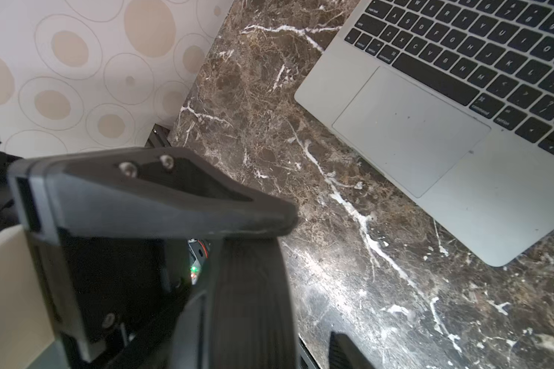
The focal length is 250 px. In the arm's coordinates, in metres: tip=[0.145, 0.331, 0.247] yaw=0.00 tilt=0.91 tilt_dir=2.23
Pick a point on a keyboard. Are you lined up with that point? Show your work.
Keyboard: pixel (479, 41)
Spot straight below the gripper: (387, 294)
Error right in the image ≈ 0.106 m
Error up in the image ≈ 0.231 m
Image right, in the arm's axes = (cos(yaw), sin(yaw)) = (cos(0.00), sin(0.00)) = (1.000, 0.000)
Image up, in the arm's axes = (-sin(yaw), cos(yaw)) = (0.000, 1.000)
Move = error right × image right + error up × image up = 0.106 × (1.000, 0.000) + 0.231 × (0.000, 1.000) = (0.106, 0.231) m
Target = tip + move = (0.145, 0.331) + (0.106, 0.231) = (0.251, 0.562) m
Length of the move = √(0.106² + 0.231²) = 0.254 m
Lined up (within 0.02 m)? 0.254 ≥ 0.02, so no
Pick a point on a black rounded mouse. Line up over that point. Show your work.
Black rounded mouse: pixel (246, 313)
Spot straight below the gripper: (387, 294)
Error right in the image ≈ 0.018 m (measured parallel to the ground, though from here the point appears left of the landing spot)
Error up in the image ≈ 0.017 m (measured parallel to the ground, though from here the point appears below the landing spot)
Image right, in the arm's axes = (cos(yaw), sin(yaw)) = (cos(0.00), sin(0.00)) = (1.000, 0.000)
Image up, in the arm's axes = (-sin(yaw), cos(yaw)) = (0.000, 1.000)
Move = error right × image right + error up × image up = 0.018 × (1.000, 0.000) + 0.017 × (0.000, 1.000) = (0.018, 0.017) m
Target = tip + move = (0.145, 0.331) + (0.018, 0.017) = (0.163, 0.348) m
Length of the move = √(0.018² + 0.017²) = 0.025 m
Lined up to begin with (within 0.02 m)? 0.025 ≥ 0.02, so no
